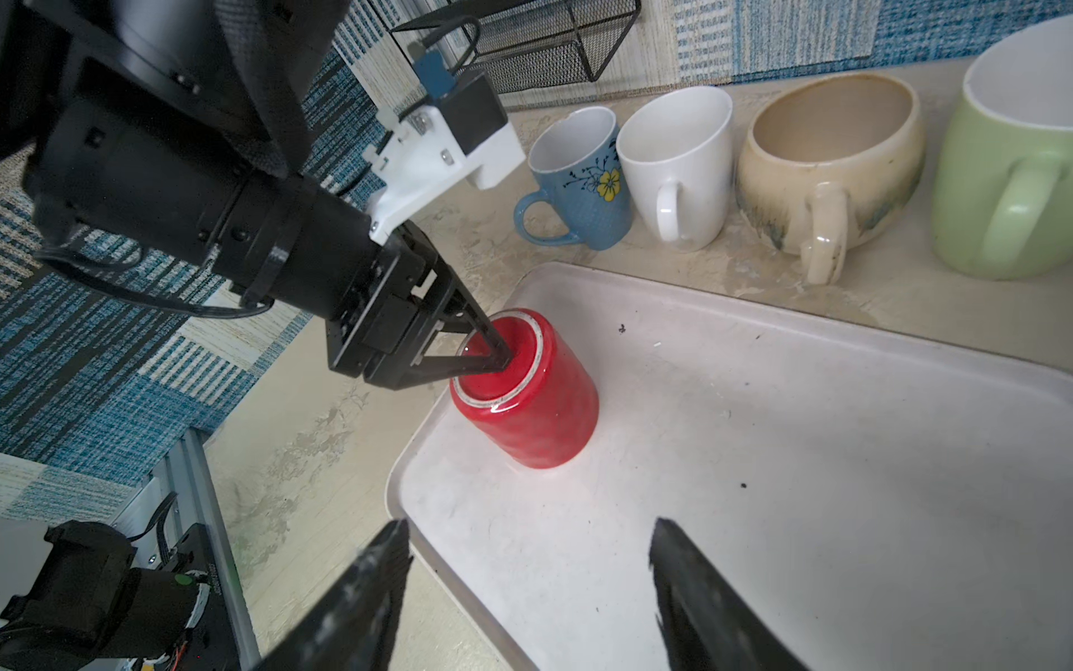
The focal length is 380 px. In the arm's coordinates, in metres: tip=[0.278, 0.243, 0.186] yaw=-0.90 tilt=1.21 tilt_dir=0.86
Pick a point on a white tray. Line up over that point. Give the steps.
White tray: at (858, 462)
Spot straight below the gripper: (663, 619)
Error right in the image ≈ 0.121 m
Error up in the image ≈ 0.064 m
Image right, in the arm's axes = (cos(yaw), sin(yaw)) = (cos(-0.90), sin(-0.90)) = (0.622, -0.783)
Image up, in the arm's axes = (-sin(yaw), cos(yaw)) = (0.783, 0.622)
Move = error right × image right + error up × image up = 0.121 × (0.622, -0.783) + 0.064 × (0.783, 0.622) = (0.125, -0.055) m
Goal = tip + move = (0.278, 0.243) + (0.125, -0.055) = (0.403, 0.188) m
Distance to move = √(0.125² + (-0.055)²) = 0.137 m
Already lined up (within 0.02 m)? 0.137 ≥ 0.02, so no
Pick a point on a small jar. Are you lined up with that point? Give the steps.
Small jar: at (534, 406)
Spot straight below the gripper: (663, 619)
Error right in the image ≈ -0.044 m
Error up in the image ≈ 0.096 m
Image right, in the arm's axes = (cos(yaw), sin(yaw)) = (cos(-0.90), sin(-0.90)) = (0.622, -0.783)
Image up, in the arm's axes = (-sin(yaw), cos(yaw)) = (0.783, 0.622)
Move = error right × image right + error up × image up = -0.044 × (0.622, -0.783) + 0.096 × (0.783, 0.622) = (0.048, 0.094) m
Goal = tip + move = (0.278, 0.243) + (0.048, 0.094) = (0.326, 0.337) m
Distance to move = √(0.048² + 0.094²) = 0.106 m
Lined up (within 0.02 m)? 0.106 ≥ 0.02, so no
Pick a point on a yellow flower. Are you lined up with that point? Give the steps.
Yellow flower: at (609, 187)
Spot straight below the gripper: (663, 619)
Error right in the image ≈ 0.028 m (measured parallel to the ground, though from here the point appears left of the landing spot)
Error up in the image ≈ 0.283 m
Image right, in the arm's axes = (cos(yaw), sin(yaw)) = (cos(-0.90), sin(-0.90)) = (0.622, -0.783)
Image up, in the arm's axes = (-sin(yaw), cos(yaw)) = (0.783, 0.622)
Move = error right × image right + error up × image up = 0.028 × (0.622, -0.783) + 0.283 × (0.783, 0.622) = (0.239, 0.154) m
Goal = tip + move = (0.278, 0.243) + (0.239, 0.154) = (0.517, 0.397) m
Distance to move = √(0.239² + 0.154²) = 0.284 m
Lined up (within 0.02 m)? 0.284 ≥ 0.02, so no
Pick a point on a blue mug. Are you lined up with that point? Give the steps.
Blue mug: at (575, 166)
Spot straight below the gripper: (663, 619)
Error right in the image ≈ 0.009 m (measured parallel to the ground, though from here the point appears left of the landing spot)
Error up in the image ≈ 0.276 m
Image right, in the arm's axes = (cos(yaw), sin(yaw)) = (cos(-0.90), sin(-0.90)) = (0.622, -0.783)
Image up, in the arm's axes = (-sin(yaw), cos(yaw)) = (0.783, 0.622)
Move = error right × image right + error up × image up = 0.009 × (0.622, -0.783) + 0.276 × (0.783, 0.622) = (0.222, 0.165) m
Goal = tip + move = (0.278, 0.243) + (0.222, 0.165) = (0.500, 0.408) m
Distance to move = √(0.222² + 0.165²) = 0.277 m
Lined up (within 0.02 m)? 0.277 ≥ 0.02, so no
